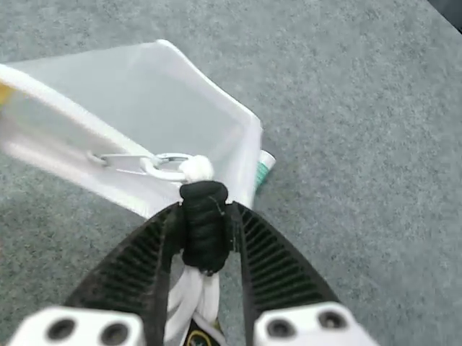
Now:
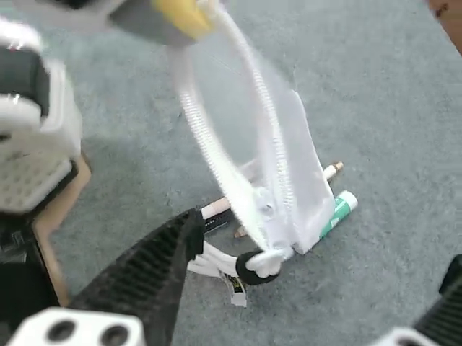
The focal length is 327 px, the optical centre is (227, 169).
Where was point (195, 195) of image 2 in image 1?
[116, 225]
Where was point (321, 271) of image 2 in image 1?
hidden
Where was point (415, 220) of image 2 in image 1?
[355, 163]
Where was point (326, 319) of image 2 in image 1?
hidden
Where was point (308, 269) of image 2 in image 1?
hidden
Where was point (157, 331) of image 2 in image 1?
on the gripper
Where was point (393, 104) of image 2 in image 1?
[304, 41]
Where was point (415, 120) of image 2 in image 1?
[333, 50]
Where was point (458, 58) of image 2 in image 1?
out of view
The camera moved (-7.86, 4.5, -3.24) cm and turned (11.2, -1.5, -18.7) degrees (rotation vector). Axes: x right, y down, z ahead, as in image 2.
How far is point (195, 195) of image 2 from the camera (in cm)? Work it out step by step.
Same point in image 1: (116, 225)
Lens distortion: small
Corrected for the turn = (116, 225) rotated by (-11.2, 1.5, 18.7) degrees = (98, 252)
Disparity in x = 98 - 195 = -97 px
Pixels from centre = 98 - 227 = -129 px
Depth = (focal length * move right - pixels from centre * move ahead) / disparity = (327 * (-7.86) - (-129) * (-3.24)) / (-97) = (-2570.22 - 417.96) / (-97) = -2988.18 / (-97) = 30.8 cm
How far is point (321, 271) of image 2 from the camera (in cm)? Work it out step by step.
Same point in image 1: hidden, so can't triangulate
Estimated depth ≈ 31.5 cm
